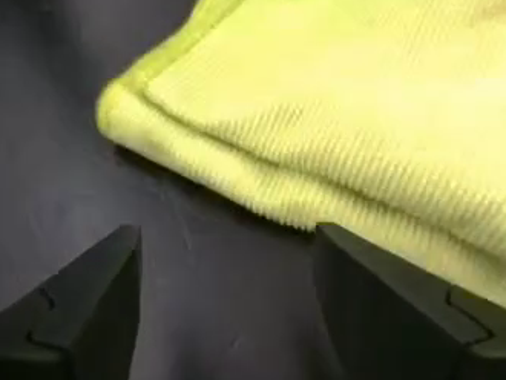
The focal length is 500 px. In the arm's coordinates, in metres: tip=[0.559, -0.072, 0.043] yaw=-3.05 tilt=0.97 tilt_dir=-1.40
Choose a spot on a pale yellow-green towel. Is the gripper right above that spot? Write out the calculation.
Pale yellow-green towel: at (404, 88)
Going straight down, the gripper lands at: (237, 297)
Offset right in the picture: about 0.047 m
Offset up in the picture: about 0.041 m
Picture right, in the arm's axes = (cos(yaw), sin(yaw)) = (cos(-3.05), sin(-3.05)) = (-0.996, -0.091)
Picture up, in the arm's axes = (-sin(yaw), cos(yaw)) = (0.091, -0.996)
Move = offset right * picture right + offset up * picture up = 0.047 * (-0.996, -0.091) + 0.041 * (0.091, -0.996) = (-0.043, -0.045) m
New position = tip + move = (0.559, -0.072) + (-0.043, -0.045) = (0.516, -0.117) m
Distance to move = sqrt((-0.043)^2 + (-0.045)^2) = 0.062 m
Lined up (within 0.02 m)? 0.062 >= 0.02, so no
